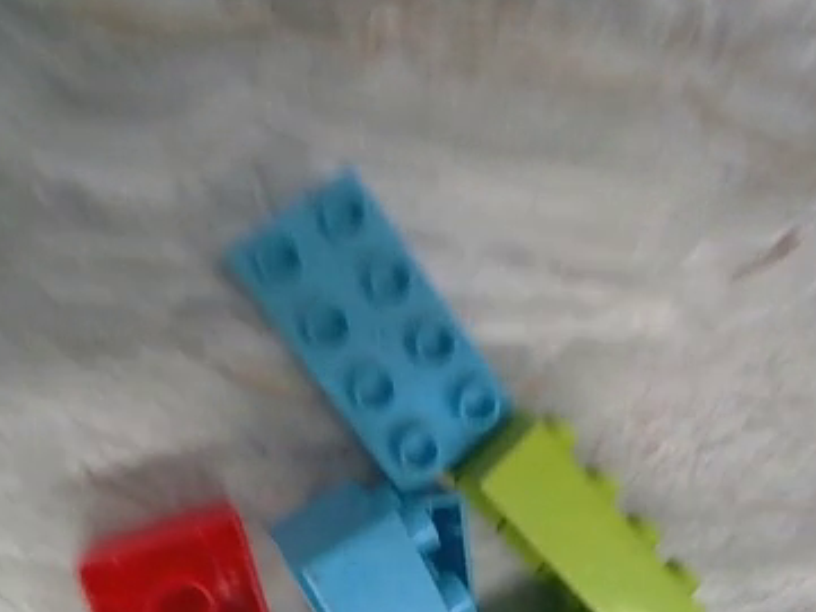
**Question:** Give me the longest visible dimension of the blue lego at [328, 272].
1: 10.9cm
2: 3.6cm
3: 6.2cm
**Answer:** 3

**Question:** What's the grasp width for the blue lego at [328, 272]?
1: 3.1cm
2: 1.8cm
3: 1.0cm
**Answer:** 1

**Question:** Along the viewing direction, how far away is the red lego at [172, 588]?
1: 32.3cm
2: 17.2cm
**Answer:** 2

